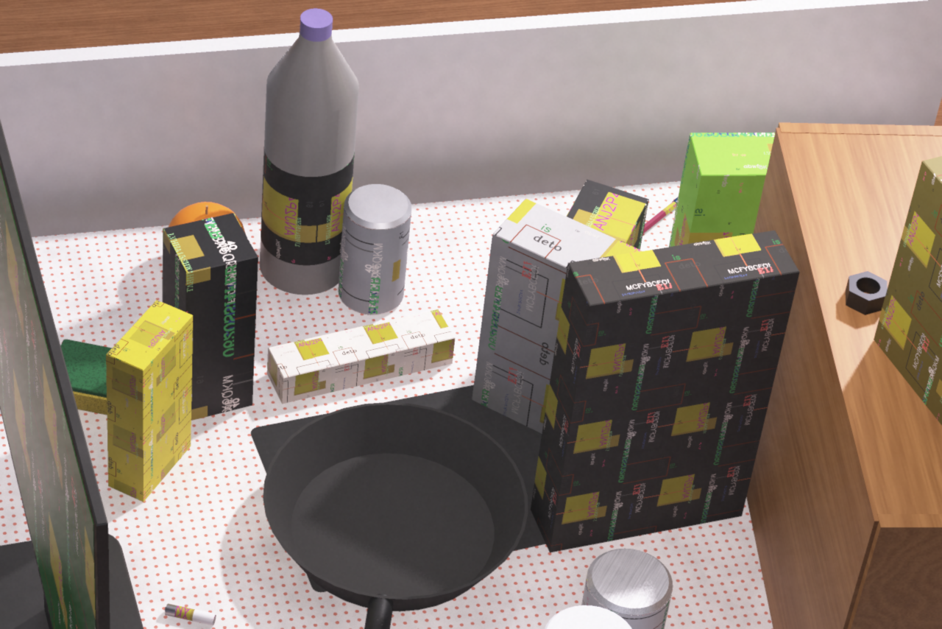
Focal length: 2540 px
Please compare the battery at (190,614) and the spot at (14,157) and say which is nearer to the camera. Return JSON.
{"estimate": "battery at (190,614)"}
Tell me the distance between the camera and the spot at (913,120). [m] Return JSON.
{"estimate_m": 2.82}
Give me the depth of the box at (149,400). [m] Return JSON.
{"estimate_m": 2.25}
